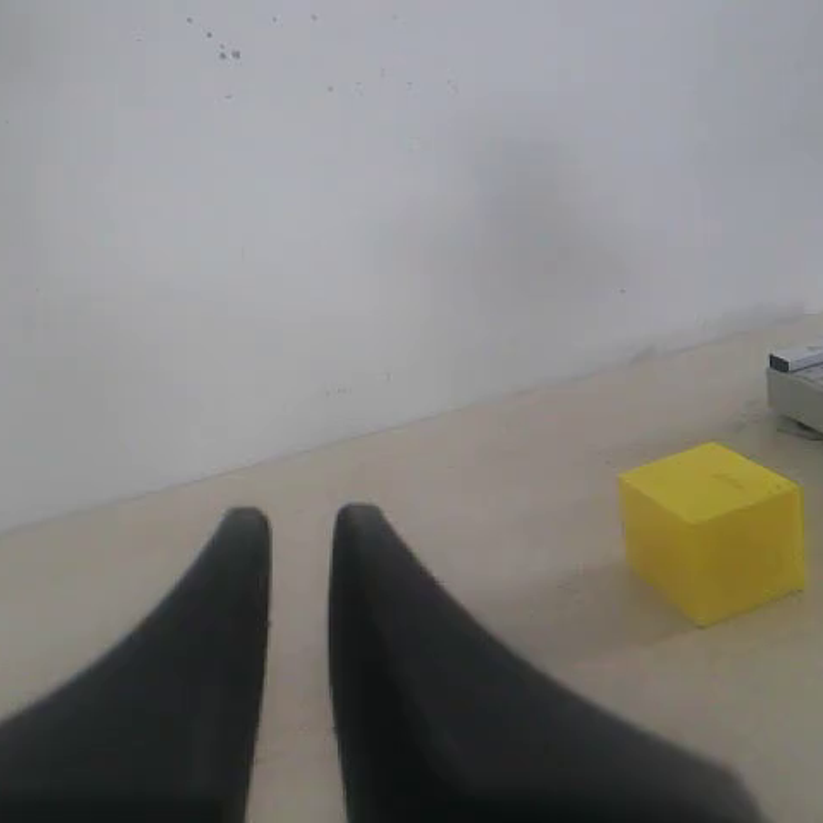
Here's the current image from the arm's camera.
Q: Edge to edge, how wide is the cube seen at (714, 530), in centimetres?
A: I'd say 9.1 centimetres.
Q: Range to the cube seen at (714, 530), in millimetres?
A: It's roughly 404 millimetres from the lens.
